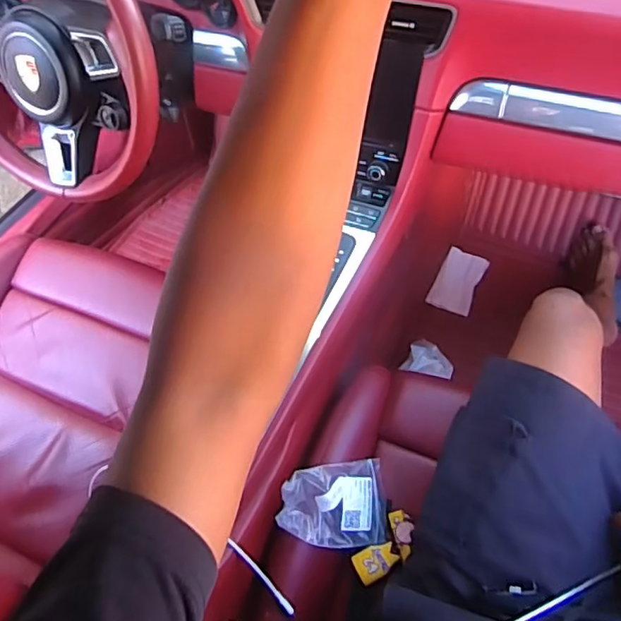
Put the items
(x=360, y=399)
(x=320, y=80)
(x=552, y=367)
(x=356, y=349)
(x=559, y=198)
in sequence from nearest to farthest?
(x=320, y=80) < (x=552, y=367) < (x=360, y=399) < (x=356, y=349) < (x=559, y=198)

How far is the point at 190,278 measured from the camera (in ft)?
0.842

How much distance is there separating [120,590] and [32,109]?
2.090ft

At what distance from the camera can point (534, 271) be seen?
1.118m

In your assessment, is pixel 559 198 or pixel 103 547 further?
pixel 559 198

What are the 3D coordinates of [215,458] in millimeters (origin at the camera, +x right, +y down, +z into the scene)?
(-44, 69, 261)

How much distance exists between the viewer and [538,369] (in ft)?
1.972

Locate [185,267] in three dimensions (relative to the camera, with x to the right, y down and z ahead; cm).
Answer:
(-5.7, -2.0, 25.8)

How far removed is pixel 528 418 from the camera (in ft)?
1.884

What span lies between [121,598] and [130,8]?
1.805 feet

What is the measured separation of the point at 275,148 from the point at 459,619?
18.99 inches

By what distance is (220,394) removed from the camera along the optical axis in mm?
268

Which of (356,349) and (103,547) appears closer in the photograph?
(103,547)

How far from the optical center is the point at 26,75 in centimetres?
66.1

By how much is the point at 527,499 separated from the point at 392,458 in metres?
0.195

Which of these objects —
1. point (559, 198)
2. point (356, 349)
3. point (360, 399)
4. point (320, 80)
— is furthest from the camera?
point (559, 198)

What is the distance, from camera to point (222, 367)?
0.266m

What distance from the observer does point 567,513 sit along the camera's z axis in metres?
0.557

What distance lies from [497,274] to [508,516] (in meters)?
0.656

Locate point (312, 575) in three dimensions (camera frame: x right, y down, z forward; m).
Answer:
(0.002, 0.305, 0.648)

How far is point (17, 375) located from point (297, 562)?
0.520 meters

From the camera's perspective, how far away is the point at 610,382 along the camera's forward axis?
3.290 feet
